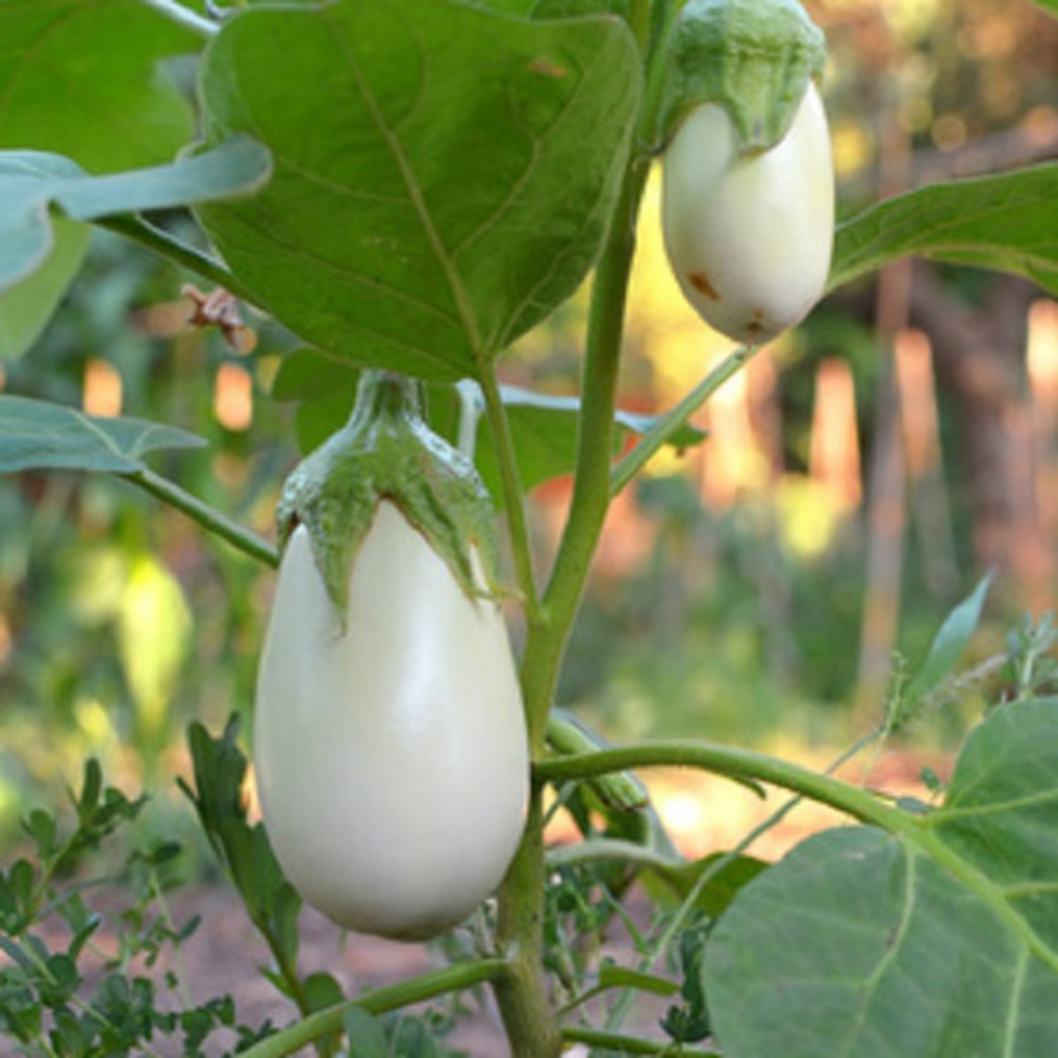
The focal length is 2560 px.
the white eggplant at (389, 737) real width:
7cm.
the green calyx at (394, 478) est. width:
6cm.
the thick green stem at (588, 458) to the green calyx at (394, 478) straight line:
7cm.
the green calyx at (394, 478) depth estimate:
66cm.
